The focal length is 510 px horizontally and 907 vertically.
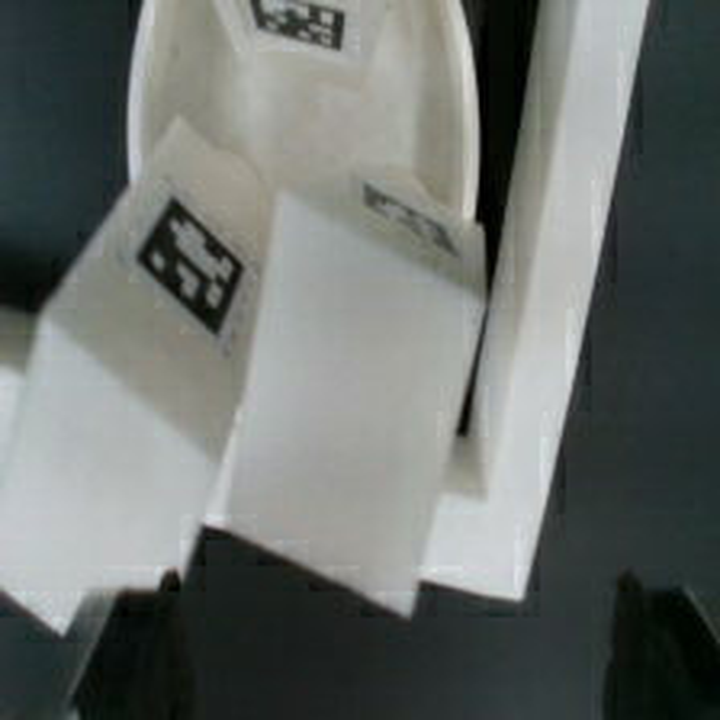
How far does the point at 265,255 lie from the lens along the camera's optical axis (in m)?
0.14

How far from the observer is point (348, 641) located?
21.2 centimetres

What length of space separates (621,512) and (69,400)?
0.20m

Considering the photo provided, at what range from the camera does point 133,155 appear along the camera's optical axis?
0.14 metres

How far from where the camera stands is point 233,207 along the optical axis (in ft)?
0.46

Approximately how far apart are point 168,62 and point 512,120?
112 mm

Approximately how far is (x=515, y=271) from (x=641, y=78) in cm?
6.2

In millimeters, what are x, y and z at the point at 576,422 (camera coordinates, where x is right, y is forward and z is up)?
(83, 199, -15)

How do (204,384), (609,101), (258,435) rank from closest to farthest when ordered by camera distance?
1. (258,435)
2. (204,384)
3. (609,101)

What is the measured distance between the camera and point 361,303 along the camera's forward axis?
0.08m

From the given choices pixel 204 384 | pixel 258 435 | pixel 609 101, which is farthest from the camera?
pixel 609 101

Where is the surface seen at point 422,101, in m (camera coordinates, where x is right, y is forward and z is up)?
(0.019, 0.164, 0.046)

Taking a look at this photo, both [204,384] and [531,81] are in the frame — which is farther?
[531,81]

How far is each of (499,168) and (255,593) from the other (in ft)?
0.43

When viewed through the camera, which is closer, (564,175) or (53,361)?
(53,361)

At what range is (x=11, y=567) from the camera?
0.319 feet

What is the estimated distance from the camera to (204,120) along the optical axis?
16.1 cm

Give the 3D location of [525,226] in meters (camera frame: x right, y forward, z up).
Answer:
(0.050, 0.159, 0.023)

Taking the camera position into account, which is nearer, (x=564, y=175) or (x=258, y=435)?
(x=258, y=435)

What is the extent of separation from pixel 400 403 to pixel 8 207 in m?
0.16

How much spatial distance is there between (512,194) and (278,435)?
117mm

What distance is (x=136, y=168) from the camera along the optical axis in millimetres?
143

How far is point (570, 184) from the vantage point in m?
0.15
